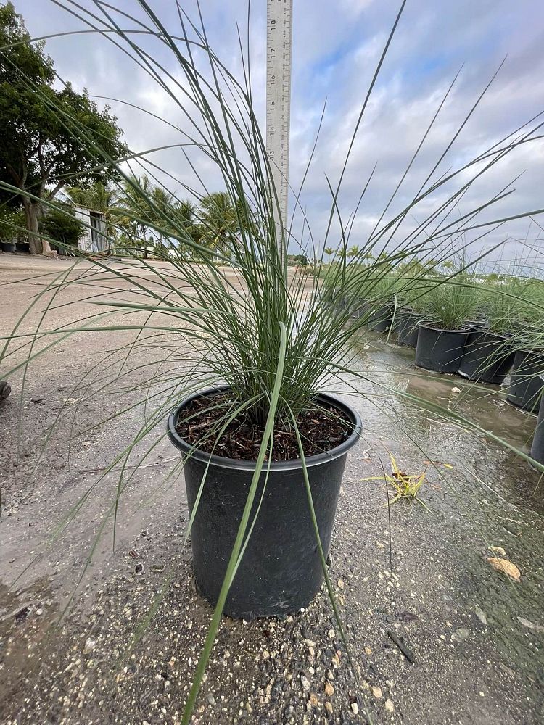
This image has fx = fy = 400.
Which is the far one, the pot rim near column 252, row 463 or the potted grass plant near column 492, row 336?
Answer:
The potted grass plant.
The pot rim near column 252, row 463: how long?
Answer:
Approx. 28.1 centimetres.
